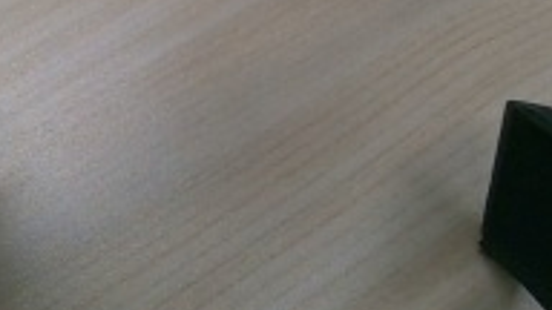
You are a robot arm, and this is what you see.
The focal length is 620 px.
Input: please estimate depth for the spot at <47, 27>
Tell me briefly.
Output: Looks like 11.3 centimeters.
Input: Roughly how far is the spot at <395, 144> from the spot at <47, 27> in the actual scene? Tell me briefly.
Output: Around 6.8 centimeters, point to point.
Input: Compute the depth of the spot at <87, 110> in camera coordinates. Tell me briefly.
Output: Somewhere near 10.8 centimeters.
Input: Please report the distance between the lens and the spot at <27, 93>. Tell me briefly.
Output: Roughly 10.7 centimeters from the viewpoint.
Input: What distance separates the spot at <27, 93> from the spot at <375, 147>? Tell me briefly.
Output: 6.3 centimeters or so.
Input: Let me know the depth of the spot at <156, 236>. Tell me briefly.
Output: 10.2 centimeters from the camera.
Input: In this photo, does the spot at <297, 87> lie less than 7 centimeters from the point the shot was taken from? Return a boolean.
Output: False
